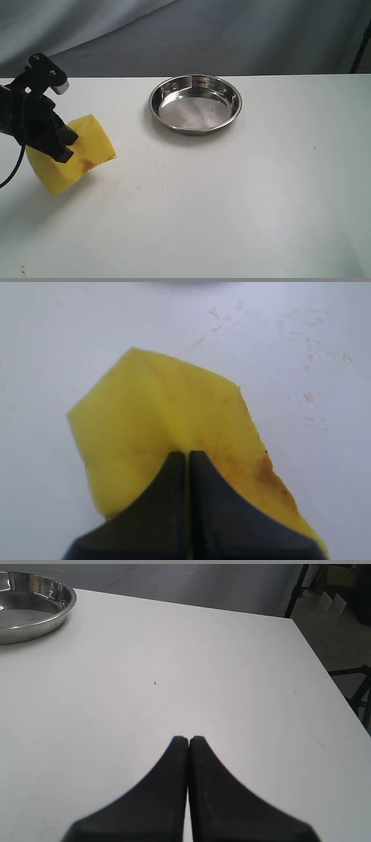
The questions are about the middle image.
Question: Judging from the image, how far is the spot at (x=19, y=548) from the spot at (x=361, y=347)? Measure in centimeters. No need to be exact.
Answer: Approx. 35 centimeters

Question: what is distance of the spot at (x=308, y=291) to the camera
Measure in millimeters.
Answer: Approx. 271 millimeters

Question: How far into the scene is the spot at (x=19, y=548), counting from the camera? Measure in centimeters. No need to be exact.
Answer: Approx. 25 centimeters

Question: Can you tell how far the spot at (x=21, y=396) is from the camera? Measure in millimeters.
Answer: Approx. 285 millimeters

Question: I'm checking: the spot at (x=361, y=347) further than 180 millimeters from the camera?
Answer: Yes

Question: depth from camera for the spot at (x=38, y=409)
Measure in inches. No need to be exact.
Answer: Approx. 11 inches

